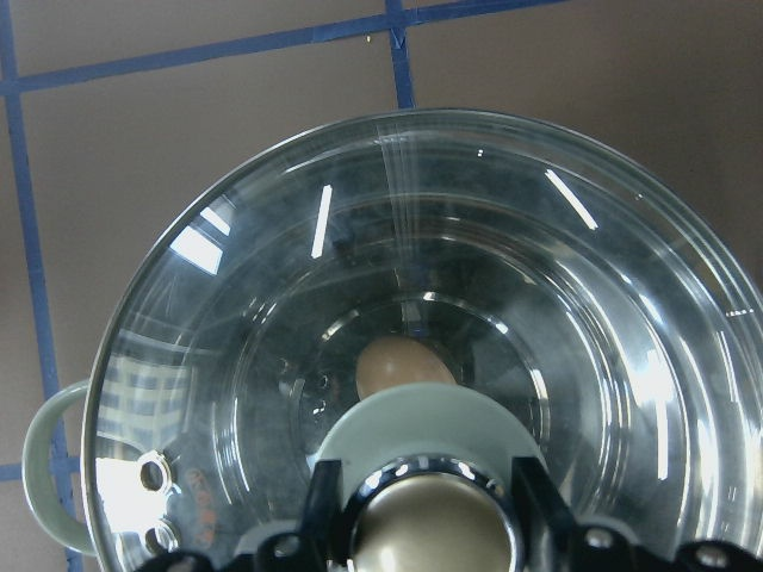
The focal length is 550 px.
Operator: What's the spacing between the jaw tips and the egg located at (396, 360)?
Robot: Approximately 97 mm.
